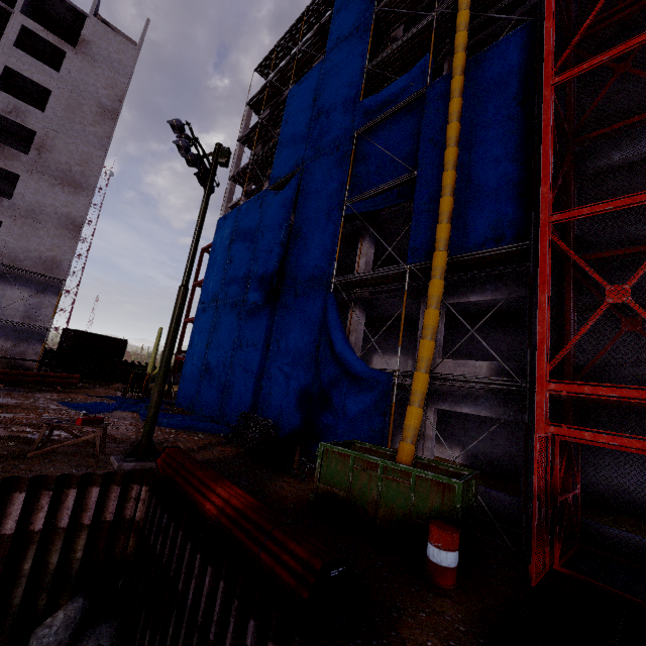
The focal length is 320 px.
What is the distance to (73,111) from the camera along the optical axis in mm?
27922

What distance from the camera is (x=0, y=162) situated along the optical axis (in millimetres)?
24750

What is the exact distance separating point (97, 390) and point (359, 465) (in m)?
27.7

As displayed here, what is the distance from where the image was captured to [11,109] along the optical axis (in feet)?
83.0

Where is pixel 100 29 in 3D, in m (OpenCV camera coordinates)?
(-20.36, -26.82, 29.55)

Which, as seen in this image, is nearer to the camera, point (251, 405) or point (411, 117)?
point (411, 117)

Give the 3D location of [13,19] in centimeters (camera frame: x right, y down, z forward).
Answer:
(-2451, -2403, 2559)

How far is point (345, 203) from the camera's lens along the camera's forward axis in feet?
51.5

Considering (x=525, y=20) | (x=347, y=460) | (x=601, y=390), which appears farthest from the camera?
(x=525, y=20)

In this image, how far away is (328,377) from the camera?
43.7ft

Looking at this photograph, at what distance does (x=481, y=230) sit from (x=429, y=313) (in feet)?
10.5

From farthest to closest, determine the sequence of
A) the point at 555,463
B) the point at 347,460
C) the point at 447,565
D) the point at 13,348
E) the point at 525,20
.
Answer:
1. the point at 13,348
2. the point at 525,20
3. the point at 347,460
4. the point at 555,463
5. the point at 447,565

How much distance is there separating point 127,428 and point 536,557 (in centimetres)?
1542

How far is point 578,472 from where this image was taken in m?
8.13

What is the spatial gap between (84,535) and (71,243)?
27.3 metres

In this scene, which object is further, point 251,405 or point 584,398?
point 251,405

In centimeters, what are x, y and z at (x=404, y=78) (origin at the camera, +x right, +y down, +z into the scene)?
(367, -1107, 1460)

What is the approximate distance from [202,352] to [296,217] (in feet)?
39.7

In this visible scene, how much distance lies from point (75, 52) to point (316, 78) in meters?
23.6

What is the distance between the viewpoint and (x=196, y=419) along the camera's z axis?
62.2 feet

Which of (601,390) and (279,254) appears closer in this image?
(601,390)

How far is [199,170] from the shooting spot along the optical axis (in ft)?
44.5

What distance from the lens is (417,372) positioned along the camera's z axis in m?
9.33
